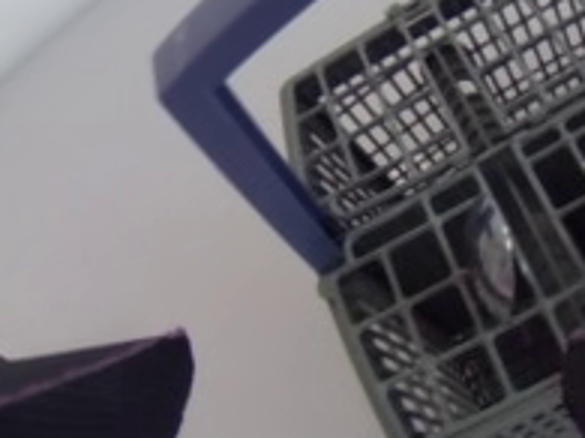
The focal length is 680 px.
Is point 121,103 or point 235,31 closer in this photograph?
point 235,31

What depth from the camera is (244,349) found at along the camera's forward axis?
36.1 cm

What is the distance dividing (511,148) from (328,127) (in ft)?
0.235

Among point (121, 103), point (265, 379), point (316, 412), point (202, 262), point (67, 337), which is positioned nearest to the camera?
point (316, 412)

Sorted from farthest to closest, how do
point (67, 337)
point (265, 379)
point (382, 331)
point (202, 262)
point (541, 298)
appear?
point (67, 337) > point (202, 262) > point (265, 379) > point (382, 331) > point (541, 298)

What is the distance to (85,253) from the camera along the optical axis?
0.471 meters

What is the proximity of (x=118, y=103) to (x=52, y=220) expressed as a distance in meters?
0.107

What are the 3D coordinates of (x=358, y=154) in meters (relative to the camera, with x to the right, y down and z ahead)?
(0.022, -0.021, 0.225)

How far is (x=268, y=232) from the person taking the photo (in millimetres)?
387

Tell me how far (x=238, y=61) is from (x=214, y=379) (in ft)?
0.843

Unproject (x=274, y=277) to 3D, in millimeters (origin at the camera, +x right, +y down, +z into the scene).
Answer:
(-10, 32, 370)

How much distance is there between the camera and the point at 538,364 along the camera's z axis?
164mm

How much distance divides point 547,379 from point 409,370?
0.124 ft

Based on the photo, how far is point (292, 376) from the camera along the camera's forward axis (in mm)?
338

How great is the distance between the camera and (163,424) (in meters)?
0.100

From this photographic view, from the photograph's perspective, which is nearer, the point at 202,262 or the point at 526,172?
the point at 526,172

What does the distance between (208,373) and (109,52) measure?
33.1cm

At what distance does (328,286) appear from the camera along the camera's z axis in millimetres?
199

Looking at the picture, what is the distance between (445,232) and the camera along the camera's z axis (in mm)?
188

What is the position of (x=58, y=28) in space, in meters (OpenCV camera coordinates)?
(-0.246, -0.192, 0.658)

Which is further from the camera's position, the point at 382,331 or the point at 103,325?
the point at 103,325

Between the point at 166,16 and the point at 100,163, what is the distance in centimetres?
13.9

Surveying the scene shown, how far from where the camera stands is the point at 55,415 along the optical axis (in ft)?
0.234
